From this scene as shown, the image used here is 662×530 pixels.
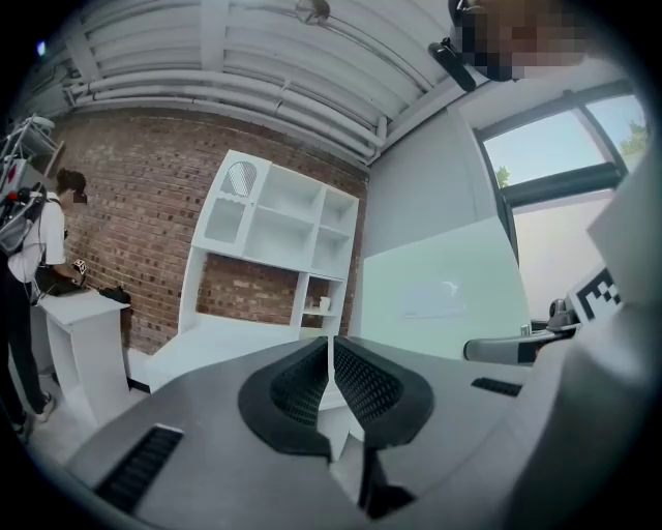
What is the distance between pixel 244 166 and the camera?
2.700ft

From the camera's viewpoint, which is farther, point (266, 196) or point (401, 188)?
point (401, 188)

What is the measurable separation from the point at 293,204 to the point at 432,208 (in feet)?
3.461

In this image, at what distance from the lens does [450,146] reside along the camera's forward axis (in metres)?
0.843

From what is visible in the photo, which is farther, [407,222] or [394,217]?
[394,217]

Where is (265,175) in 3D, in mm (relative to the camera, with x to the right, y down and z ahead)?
(-413, -552, 872)

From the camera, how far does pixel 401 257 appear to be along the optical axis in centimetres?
24.5

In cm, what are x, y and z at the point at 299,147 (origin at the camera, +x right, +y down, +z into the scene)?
(-31.2, -115.0, 133.8)

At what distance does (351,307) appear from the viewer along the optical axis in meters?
1.497

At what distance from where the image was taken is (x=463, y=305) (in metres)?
0.154

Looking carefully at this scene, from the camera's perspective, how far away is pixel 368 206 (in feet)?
5.305

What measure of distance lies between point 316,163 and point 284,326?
1532 mm

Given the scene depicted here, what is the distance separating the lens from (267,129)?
1.199 metres

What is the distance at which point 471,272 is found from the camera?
15.8 cm

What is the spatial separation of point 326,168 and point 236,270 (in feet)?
4.200

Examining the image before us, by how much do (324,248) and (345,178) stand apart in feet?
2.798

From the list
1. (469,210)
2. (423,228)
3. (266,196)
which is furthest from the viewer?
(266,196)

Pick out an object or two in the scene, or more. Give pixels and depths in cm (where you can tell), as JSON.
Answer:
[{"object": "brick wall", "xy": [125, 208]}, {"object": "white shelf", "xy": [274, 223], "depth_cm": 110.4}]
